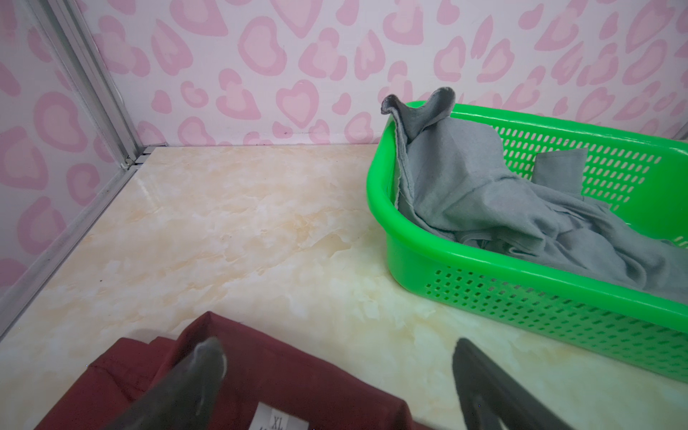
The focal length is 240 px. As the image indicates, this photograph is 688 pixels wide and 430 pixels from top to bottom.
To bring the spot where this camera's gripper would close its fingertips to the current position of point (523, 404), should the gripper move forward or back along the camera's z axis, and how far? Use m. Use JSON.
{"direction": "back", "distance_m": 0.033}

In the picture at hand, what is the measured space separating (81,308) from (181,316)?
0.281ft

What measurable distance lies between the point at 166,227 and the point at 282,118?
25.5 centimetres

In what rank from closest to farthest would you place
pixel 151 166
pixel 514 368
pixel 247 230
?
pixel 514 368, pixel 247 230, pixel 151 166

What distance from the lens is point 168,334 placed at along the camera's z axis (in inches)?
7.58

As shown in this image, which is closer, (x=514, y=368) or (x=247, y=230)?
(x=514, y=368)

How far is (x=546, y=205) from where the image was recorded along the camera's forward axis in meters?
0.241

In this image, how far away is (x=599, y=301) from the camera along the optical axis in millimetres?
131

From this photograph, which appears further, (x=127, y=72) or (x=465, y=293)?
(x=127, y=72)

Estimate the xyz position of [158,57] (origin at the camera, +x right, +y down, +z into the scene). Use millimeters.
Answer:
(-261, -218, 355)

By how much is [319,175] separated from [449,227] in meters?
0.195

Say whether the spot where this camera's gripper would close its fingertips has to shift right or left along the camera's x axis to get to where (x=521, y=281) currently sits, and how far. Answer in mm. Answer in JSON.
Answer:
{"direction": "right", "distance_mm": 109}

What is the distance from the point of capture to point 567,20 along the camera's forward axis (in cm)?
39.7

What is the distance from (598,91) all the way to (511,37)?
9.86 inches

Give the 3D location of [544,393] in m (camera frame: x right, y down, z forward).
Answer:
(0.156, 0.125, 0.179)

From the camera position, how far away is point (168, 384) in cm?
7.0

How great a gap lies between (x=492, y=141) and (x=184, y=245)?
1.100 ft

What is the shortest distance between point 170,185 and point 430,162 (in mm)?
331

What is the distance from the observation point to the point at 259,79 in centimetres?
39.0

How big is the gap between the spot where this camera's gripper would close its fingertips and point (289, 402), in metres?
0.078

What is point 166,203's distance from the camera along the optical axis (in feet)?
0.989

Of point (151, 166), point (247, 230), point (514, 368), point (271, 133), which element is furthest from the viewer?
point (271, 133)

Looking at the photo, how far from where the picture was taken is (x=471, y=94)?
45.2cm

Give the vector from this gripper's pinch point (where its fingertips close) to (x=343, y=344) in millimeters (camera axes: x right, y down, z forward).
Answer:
(8, 47, 101)

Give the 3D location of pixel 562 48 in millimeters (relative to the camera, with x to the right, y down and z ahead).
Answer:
(401, -274, 422)

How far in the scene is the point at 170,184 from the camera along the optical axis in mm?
328

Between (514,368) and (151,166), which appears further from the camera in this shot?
(151,166)
